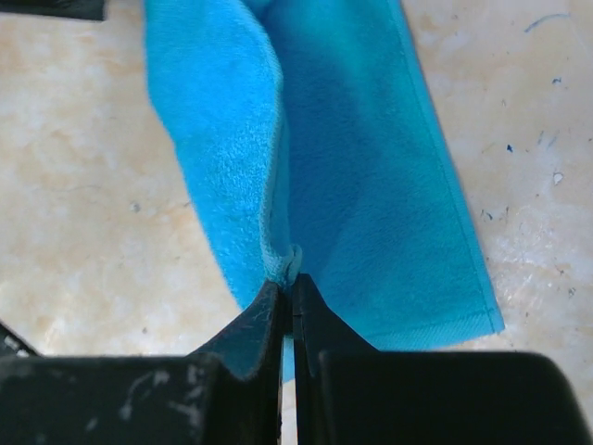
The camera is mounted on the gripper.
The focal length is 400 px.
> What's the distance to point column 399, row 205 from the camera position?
21.0 centimeters
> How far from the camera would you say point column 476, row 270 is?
20.3 centimeters
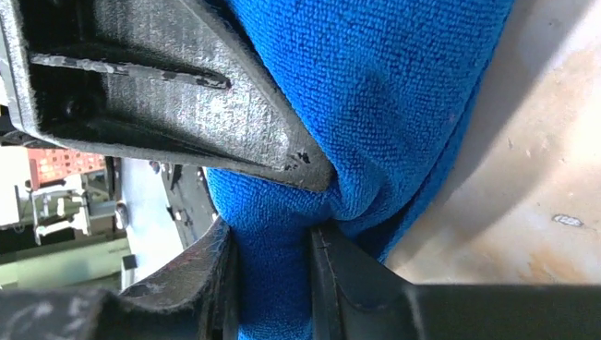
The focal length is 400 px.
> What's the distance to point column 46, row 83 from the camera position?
10.0 centimeters
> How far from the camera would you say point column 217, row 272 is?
8.6 centimeters
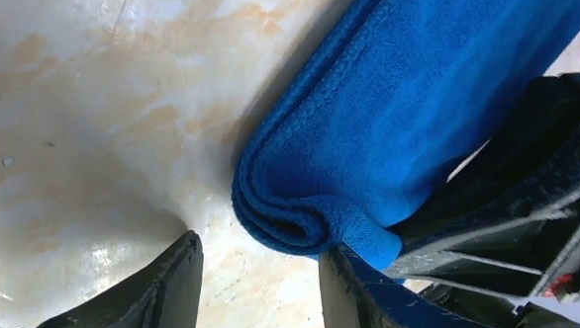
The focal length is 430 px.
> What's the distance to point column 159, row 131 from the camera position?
11.6 centimeters
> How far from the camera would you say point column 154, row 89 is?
10.8 centimeters
